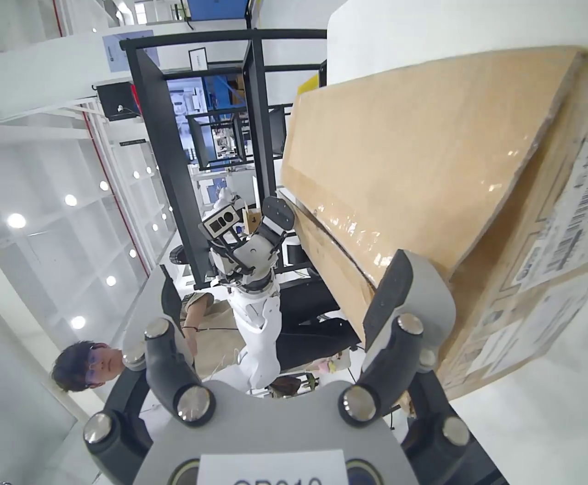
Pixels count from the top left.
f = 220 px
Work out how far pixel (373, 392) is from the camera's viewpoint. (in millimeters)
Estimated at 62 mm.
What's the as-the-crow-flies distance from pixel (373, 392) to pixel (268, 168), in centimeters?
Somewhere around 73.2 cm.
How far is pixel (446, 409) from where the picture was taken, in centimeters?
Estimated at 6.5 cm.
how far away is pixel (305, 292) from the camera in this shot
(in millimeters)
That's 1020 mm.
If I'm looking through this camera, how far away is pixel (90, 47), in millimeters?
Close to 2222 mm.
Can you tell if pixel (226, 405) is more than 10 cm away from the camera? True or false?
false
